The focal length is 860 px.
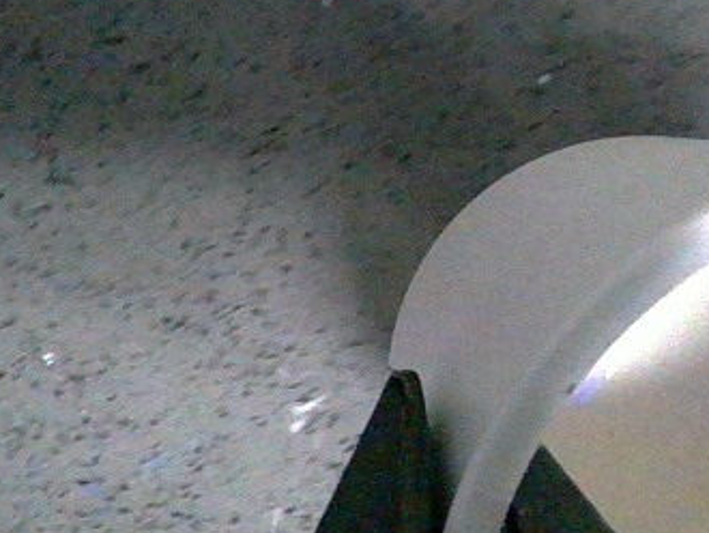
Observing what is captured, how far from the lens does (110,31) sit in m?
0.175

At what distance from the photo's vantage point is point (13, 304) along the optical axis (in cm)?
18.0

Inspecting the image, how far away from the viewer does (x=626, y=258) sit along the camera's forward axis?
0.224 feet

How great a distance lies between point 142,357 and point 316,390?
3.8cm

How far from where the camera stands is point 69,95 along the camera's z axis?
0.176 m

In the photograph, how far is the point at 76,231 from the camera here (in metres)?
0.180

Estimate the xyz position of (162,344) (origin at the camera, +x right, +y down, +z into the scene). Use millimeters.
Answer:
(-41, 17, 184)

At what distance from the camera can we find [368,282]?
18.6 centimetres

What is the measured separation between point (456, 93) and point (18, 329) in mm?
106

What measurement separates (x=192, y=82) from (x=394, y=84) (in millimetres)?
43

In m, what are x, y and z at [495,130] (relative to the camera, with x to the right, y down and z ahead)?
(0.031, -0.030, 0.185)

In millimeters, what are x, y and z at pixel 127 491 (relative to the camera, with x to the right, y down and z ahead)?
(-49, 48, 188)

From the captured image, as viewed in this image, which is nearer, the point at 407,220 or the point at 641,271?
the point at 641,271

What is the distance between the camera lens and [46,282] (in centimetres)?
18.0

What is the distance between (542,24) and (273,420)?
0.104 m

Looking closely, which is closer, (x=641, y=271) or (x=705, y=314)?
(x=641, y=271)

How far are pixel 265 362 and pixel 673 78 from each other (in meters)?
0.109

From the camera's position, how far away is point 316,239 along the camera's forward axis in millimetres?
184

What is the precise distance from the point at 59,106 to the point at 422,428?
122 millimetres

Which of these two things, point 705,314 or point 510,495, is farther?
point 705,314

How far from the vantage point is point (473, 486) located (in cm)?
7.6
